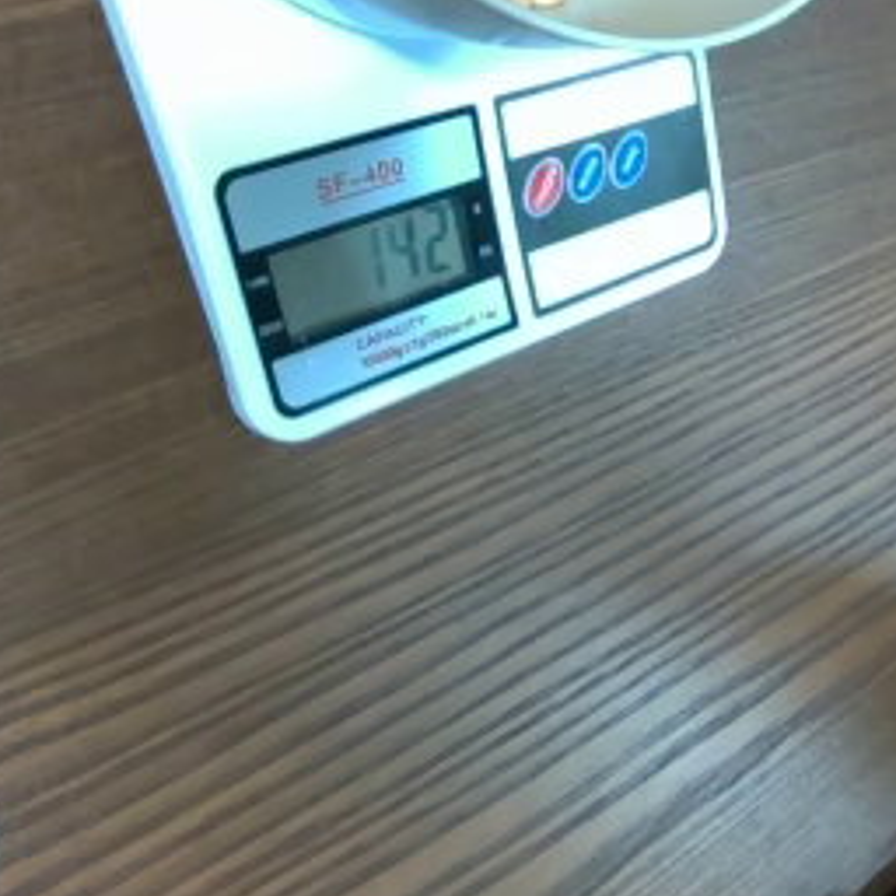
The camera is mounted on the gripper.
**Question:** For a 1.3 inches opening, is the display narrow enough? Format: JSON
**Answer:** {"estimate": true}

